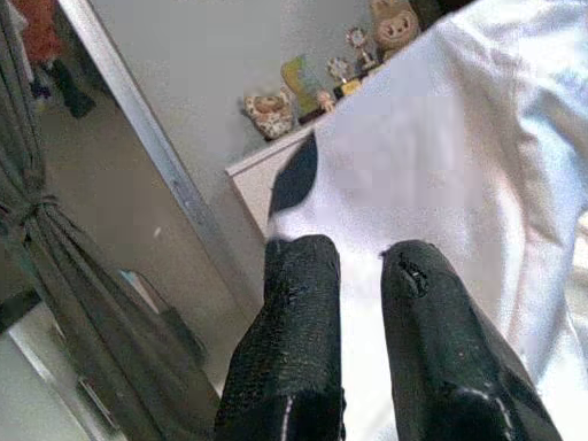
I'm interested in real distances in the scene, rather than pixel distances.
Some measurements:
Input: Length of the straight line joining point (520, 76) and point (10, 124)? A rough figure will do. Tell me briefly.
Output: My estimate is 128 cm.
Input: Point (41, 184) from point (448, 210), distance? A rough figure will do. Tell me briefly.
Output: 126 cm or so.
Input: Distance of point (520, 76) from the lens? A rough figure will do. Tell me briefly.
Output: Depth: 15 cm.
